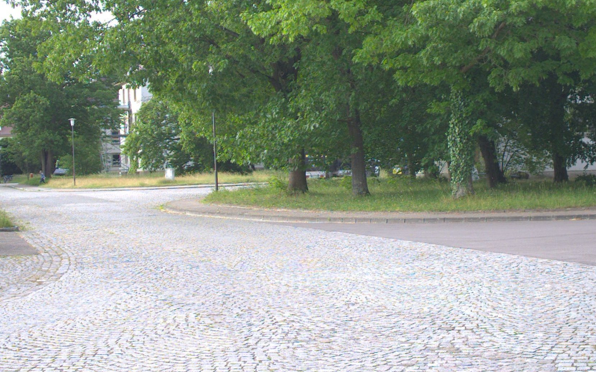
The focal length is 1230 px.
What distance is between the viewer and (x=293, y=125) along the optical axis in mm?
38130

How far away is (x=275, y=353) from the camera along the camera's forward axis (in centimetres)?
958

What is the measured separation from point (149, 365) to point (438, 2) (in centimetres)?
2342

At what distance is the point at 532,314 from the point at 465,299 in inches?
48.7

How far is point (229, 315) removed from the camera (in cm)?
1205

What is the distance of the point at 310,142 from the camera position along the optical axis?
3670cm

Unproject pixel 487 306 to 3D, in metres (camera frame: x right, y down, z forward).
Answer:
(1.82, 1.16, 11.89)

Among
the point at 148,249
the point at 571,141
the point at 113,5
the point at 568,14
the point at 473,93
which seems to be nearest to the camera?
the point at 148,249

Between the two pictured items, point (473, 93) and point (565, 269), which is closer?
point (565, 269)

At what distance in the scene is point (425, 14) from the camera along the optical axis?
3224cm

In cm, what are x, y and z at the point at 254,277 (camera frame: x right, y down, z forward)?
(-59, 121, 1639)

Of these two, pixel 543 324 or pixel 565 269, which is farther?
pixel 565 269

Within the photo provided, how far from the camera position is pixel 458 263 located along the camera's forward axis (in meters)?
16.9

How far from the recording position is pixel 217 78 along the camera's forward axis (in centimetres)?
4026

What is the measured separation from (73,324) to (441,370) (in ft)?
15.2

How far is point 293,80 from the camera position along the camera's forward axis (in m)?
43.0

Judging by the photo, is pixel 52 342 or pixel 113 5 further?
pixel 113 5

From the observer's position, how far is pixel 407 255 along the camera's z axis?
18657mm

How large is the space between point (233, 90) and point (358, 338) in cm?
3469

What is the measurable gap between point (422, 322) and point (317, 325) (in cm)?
93

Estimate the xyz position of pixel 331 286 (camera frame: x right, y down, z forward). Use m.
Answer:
(0.41, 1.19, 14.66)

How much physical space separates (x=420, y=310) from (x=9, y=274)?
8.58 meters

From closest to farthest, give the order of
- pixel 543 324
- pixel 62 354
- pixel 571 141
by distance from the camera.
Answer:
pixel 62 354 < pixel 543 324 < pixel 571 141
